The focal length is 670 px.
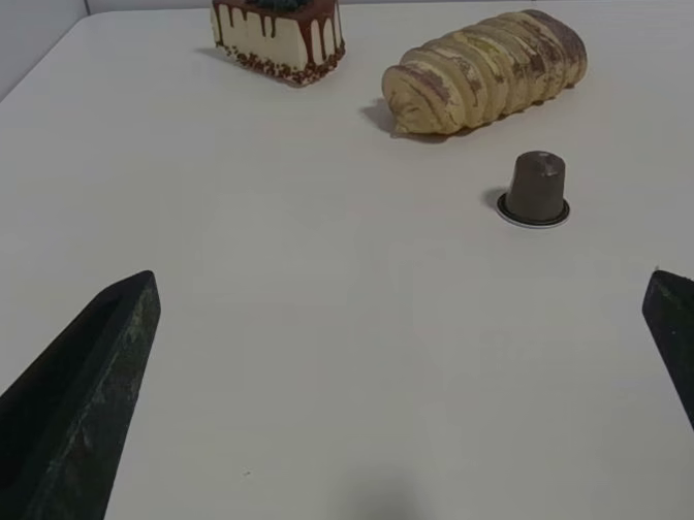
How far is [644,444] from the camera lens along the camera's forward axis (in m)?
0.244

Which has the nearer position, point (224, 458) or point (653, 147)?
point (224, 458)

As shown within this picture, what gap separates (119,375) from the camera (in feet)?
0.348

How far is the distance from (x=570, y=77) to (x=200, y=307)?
0.974 feet

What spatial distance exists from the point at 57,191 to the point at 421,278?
223 mm

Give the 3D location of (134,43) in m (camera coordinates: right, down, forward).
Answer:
(-0.181, -0.183, 0.574)

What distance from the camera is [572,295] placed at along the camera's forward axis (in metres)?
0.306

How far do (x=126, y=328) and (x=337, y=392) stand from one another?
0.544 ft

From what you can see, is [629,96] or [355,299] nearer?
[355,299]

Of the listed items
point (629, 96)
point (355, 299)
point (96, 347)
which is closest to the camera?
point (96, 347)

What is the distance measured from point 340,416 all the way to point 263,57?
1.081ft

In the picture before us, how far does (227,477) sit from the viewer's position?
0.239 metres

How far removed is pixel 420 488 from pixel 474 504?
1.9 cm

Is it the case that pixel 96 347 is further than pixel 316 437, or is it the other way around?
pixel 316 437

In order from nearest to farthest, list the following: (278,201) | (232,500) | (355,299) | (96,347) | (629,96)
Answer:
(96,347), (232,500), (355,299), (278,201), (629,96)

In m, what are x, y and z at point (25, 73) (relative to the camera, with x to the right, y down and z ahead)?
(-0.258, -0.149, 0.538)

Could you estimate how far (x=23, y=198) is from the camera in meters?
0.386

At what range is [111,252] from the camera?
0.344 meters

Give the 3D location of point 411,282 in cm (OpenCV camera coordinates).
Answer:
(3.0, 1.1, 31.6)

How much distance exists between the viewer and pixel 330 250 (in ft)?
1.111

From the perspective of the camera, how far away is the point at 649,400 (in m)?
0.259

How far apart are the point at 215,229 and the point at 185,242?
0.018 metres

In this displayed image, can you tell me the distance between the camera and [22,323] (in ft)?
0.999
